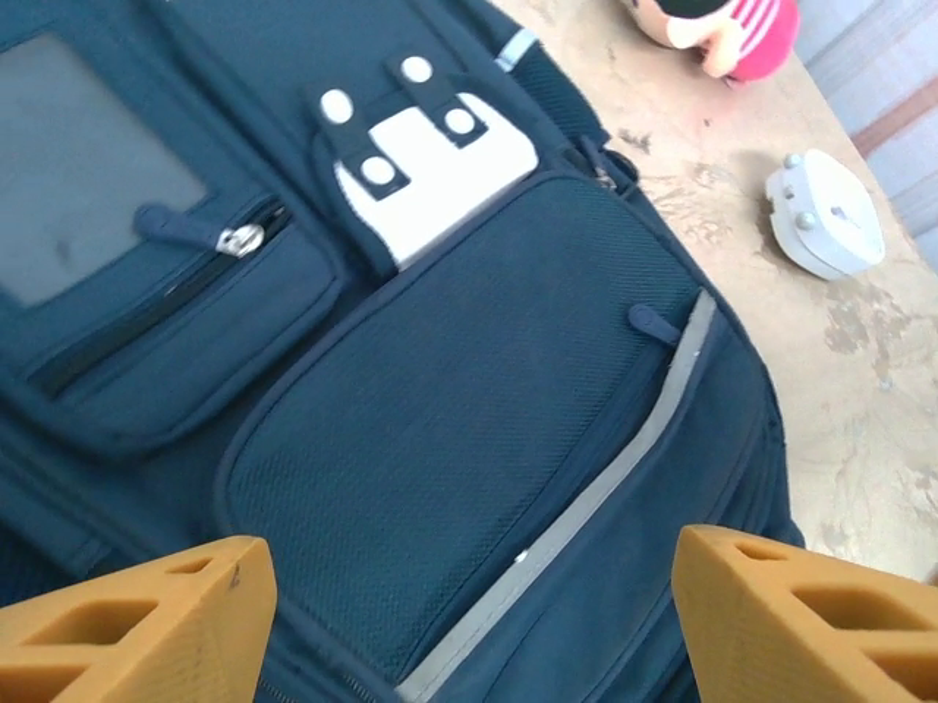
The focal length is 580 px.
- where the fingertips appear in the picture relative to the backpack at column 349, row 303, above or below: below
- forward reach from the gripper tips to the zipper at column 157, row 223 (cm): 13.6
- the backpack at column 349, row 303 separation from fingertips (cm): 15.6
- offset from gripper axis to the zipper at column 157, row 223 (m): left by 0.115, up by 0.022
